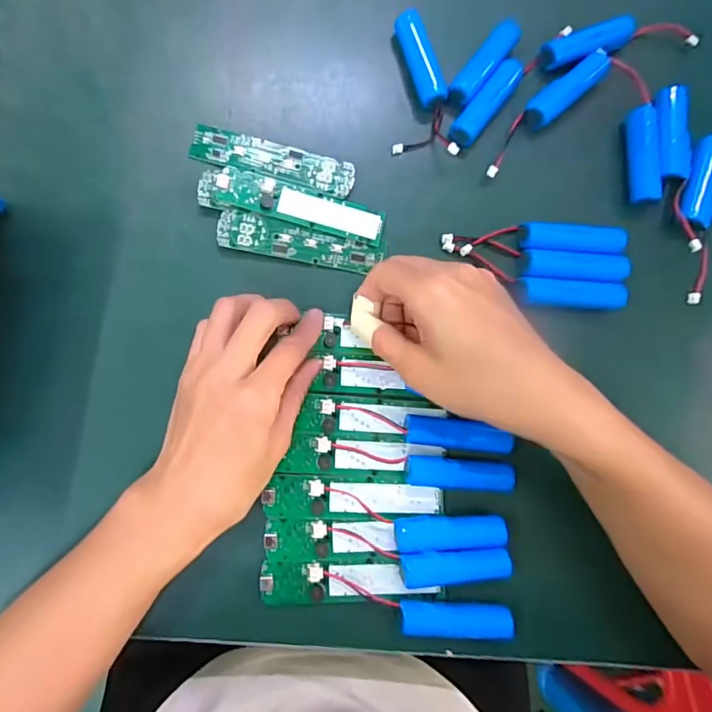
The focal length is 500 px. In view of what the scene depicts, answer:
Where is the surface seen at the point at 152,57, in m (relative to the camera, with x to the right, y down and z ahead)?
(-0.149, -0.218, 0.327)

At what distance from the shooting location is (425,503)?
34.0cm

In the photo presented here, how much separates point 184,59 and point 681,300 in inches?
15.19

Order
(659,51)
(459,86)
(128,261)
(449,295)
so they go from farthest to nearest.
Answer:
(659,51) → (459,86) → (128,261) → (449,295)

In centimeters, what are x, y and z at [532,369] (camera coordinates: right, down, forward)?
(8.6, 0.5, 26.7)

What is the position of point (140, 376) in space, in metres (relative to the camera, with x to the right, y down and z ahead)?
(-0.148, 0.013, 0.322)

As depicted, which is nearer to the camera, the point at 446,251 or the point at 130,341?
the point at 130,341

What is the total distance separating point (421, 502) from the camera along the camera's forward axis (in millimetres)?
340

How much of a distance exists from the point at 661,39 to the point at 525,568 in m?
0.401

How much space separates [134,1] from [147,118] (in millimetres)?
94

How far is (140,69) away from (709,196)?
41.2 centimetres

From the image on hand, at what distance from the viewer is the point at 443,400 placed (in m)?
0.285

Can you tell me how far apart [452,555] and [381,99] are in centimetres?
31.3

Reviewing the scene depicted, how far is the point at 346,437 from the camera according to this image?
33.4 cm

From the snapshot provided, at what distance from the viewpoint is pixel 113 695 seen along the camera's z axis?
41.5 centimetres

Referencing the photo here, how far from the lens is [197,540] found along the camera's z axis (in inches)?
11.12

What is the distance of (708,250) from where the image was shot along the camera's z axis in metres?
0.377

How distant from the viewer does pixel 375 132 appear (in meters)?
0.350

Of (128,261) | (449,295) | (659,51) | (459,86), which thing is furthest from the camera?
(659,51)

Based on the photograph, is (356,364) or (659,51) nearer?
(356,364)

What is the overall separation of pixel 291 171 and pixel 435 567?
0.271m

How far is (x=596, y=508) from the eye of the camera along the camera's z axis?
0.314 metres
